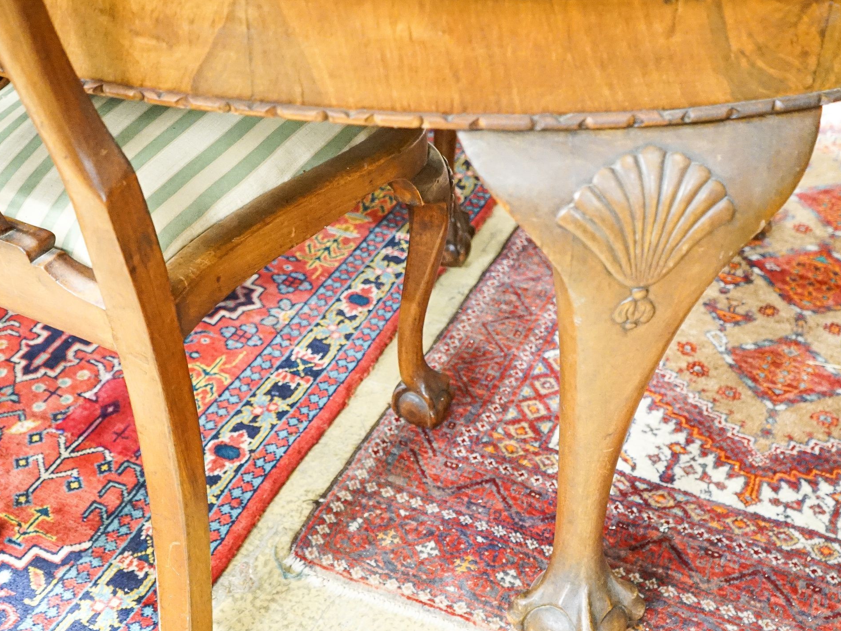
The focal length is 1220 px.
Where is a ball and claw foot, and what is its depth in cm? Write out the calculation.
Pixel: (577, 616)
Edge pixels: (509, 621), (643, 611)
Apparent size = √((643 − 509)² + (621 − 611)²) = 134 px
Actual size ≈ 14.8 cm
Distance from the camera = focal length × actual size / apparent size = 1220 × 14.8 / 134 = 134.7 cm
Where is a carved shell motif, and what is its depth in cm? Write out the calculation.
Pixel: (645, 220)
Edge pixels: (611, 316), (692, 161)
Apparent size = √((692 − 611)² + (316 − 161)²) = 175 px
Actual size ≈ 15.0 cm
Distance from the camera = focal length × actual size / apparent size = 1220 × 15.0 / 175 = 104.6 cm
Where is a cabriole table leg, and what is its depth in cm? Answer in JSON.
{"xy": [625, 308], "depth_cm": 110.3}
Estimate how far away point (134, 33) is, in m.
1.013
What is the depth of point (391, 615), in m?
1.442
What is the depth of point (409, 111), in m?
1.021
